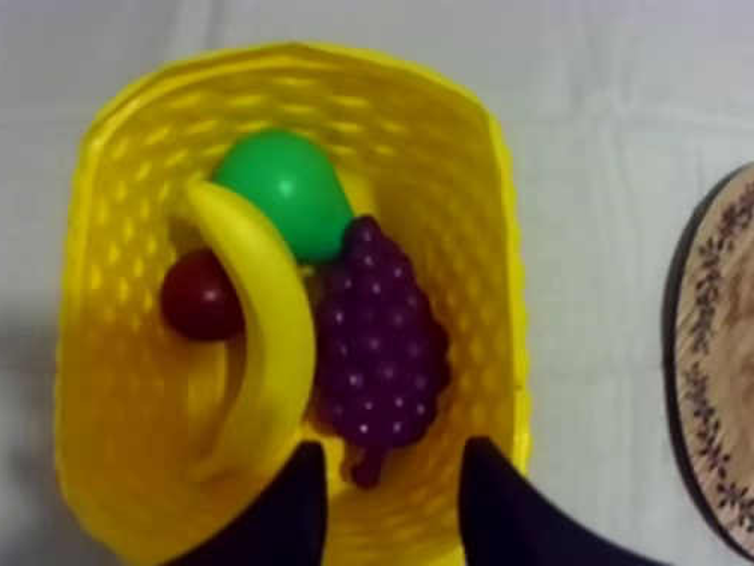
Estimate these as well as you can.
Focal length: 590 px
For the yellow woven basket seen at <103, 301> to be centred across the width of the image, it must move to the right.
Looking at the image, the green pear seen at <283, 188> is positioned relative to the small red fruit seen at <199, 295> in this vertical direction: up.
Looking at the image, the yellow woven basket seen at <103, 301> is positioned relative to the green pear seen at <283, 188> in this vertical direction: down.
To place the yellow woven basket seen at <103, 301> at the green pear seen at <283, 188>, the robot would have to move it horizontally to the right in the image.
